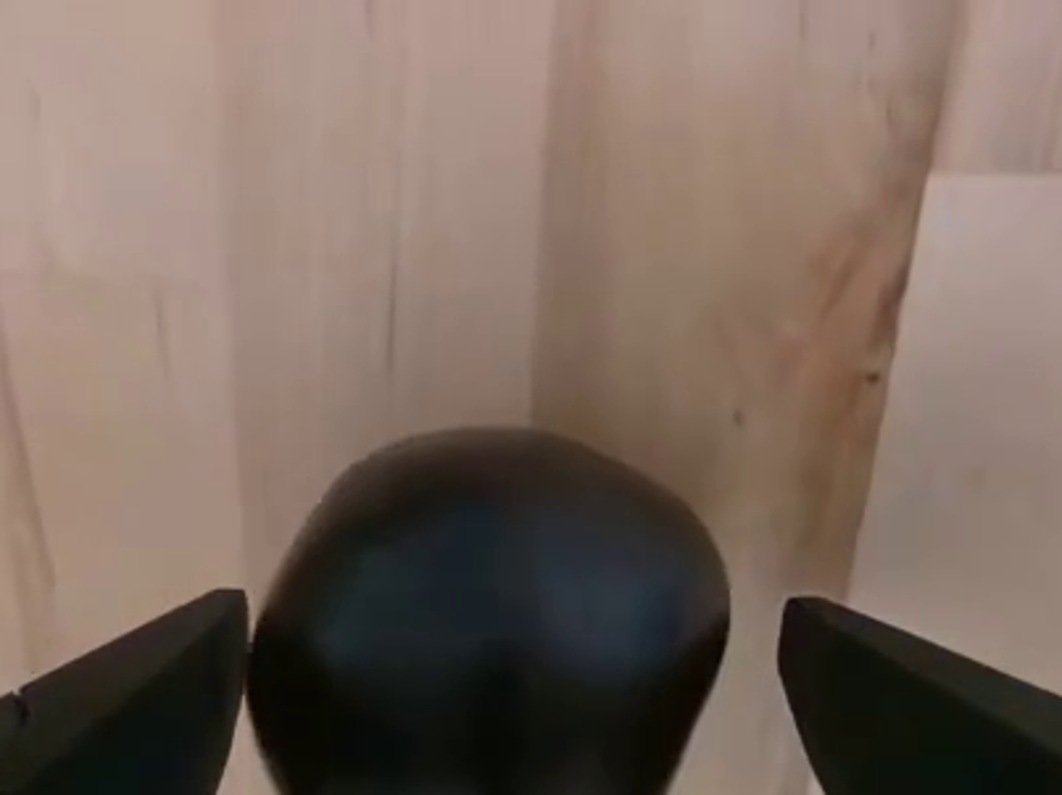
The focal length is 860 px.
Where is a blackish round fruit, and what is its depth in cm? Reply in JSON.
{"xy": [488, 669], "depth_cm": 8.8}
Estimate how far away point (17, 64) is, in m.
0.124
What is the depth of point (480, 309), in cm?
11.8
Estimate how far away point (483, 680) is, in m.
0.088
